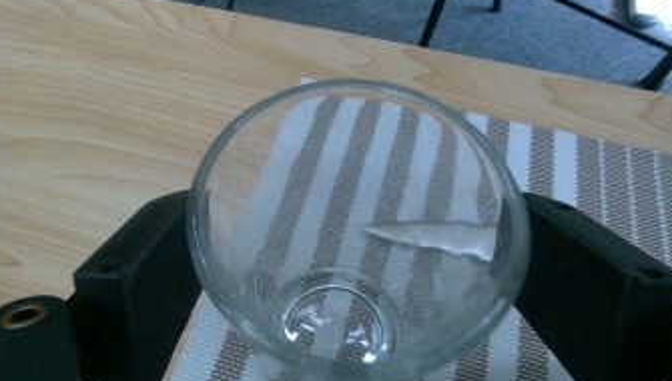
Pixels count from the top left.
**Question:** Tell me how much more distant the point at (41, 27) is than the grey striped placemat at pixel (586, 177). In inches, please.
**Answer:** 2.0 inches

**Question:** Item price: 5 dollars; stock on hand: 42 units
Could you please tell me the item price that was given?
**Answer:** The item price is 5 dollars.

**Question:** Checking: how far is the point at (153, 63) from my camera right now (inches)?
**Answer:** 10.1 inches

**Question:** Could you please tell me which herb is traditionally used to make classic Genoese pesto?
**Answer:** Basil

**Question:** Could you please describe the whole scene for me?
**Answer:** A clear glass is held between two black gripper fingers above a striped grey and white placemat. The placemat lies on a light wooden table, and a blue-grey floor with some thin dark legs is visible beyond the table's edge.

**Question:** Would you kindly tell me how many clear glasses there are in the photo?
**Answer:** One glass

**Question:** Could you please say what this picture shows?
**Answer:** The picture shows a robot gripper around a clear glass over a striped placemat on a wooden table.

